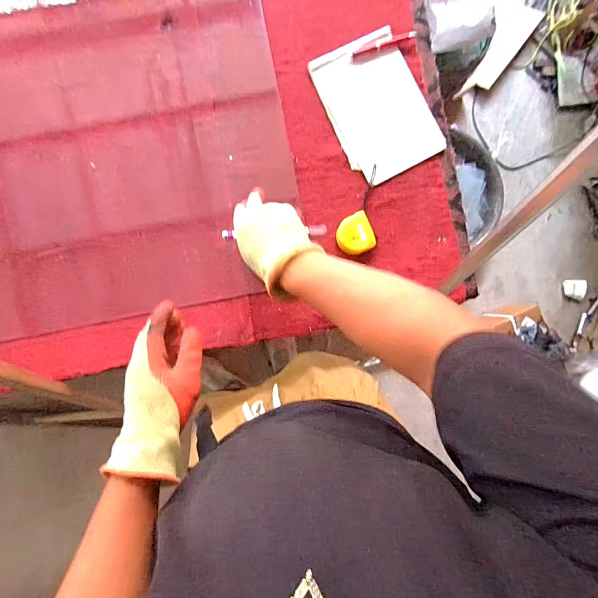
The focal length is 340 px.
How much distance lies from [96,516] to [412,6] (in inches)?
38.31

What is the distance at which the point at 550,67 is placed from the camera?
165.6 centimetres

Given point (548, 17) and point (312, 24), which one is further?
point (548, 17)

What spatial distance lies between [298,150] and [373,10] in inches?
12.97

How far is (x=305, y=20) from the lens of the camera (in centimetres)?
67.1

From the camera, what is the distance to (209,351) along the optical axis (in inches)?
54.32

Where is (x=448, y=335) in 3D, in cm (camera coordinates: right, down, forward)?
(13.4, 3.3, 30.3)

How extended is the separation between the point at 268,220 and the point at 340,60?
0.41 m

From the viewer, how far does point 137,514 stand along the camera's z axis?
36.0 cm

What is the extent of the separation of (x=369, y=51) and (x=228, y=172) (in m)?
0.36

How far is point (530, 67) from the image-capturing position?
1.68 m

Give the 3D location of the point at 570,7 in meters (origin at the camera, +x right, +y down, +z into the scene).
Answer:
(1.350, -1.452, 1.689)

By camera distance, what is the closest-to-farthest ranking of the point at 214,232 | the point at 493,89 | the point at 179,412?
the point at 179,412, the point at 214,232, the point at 493,89

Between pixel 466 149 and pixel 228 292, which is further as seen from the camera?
pixel 466 149

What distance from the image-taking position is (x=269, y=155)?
652 millimetres

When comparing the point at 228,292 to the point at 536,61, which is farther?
the point at 536,61

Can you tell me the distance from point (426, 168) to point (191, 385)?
59.3cm

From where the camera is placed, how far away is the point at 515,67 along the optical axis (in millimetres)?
1712

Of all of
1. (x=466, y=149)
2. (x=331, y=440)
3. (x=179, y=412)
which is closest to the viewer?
(x=331, y=440)

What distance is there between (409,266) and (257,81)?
46.6cm

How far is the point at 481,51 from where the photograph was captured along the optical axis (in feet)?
3.81

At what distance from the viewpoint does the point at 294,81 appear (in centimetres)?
66.2

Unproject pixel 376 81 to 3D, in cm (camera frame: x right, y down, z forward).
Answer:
(15.1, -42.4, 66.1)
